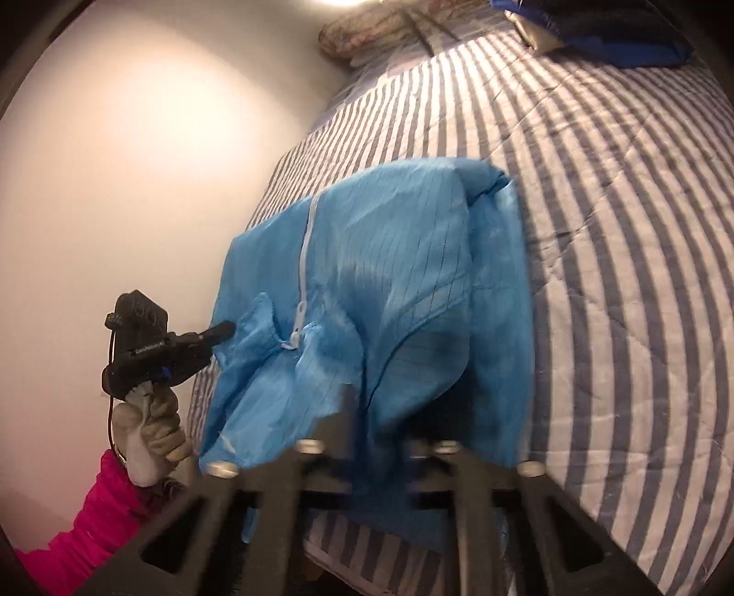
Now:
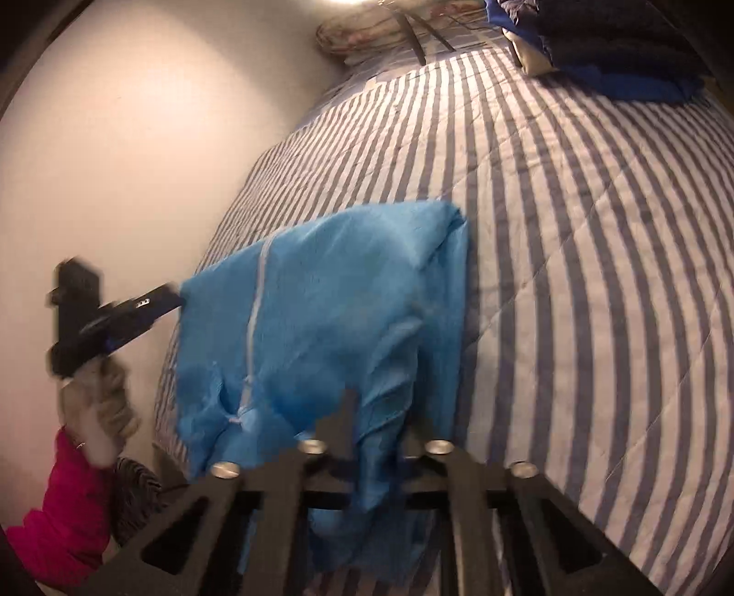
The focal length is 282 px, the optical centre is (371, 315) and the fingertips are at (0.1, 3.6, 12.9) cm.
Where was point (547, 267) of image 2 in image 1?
[595, 213]
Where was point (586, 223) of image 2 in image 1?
[622, 172]
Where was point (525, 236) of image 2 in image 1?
[569, 189]
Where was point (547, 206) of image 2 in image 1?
[583, 161]
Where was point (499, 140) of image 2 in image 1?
[525, 110]
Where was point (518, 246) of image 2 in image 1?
[565, 198]
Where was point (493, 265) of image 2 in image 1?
[546, 216]
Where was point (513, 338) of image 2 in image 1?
[577, 279]
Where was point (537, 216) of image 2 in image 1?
[576, 170]
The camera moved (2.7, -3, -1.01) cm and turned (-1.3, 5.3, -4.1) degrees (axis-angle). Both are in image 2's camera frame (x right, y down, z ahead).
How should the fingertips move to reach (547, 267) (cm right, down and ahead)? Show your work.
Same point in image 1: (595, 213)
Lens distortion: too large to triangulate
Depth by eye ≈ 15.8 cm
Right of the camera ≈ 11.6 cm
Down from the camera ≈ -3.1 cm
From the fingertips = (right, down, depth) - fingertips = (11.6, -3.1, 15.8) - (0.1, 3.6, 12.9) = (11.5, -6.7, 2.9) cm
Is that point where the fingertips would close? no
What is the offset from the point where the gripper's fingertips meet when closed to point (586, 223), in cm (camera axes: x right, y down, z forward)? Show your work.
Same point in image 1: (622, 172)
Lens distortion: too large to triangulate
Depth by eye ≈ 14.7 cm
Right of the camera ≈ 15.2 cm
Down from the camera ≈ -6.5 cm
From the fingertips = (right, down, depth) - fingertips = (15.2, -6.5, 14.7) - (0.1, 3.6, 12.9) = (15.1, -10.1, 1.8) cm
Is that point where the fingertips would close? no
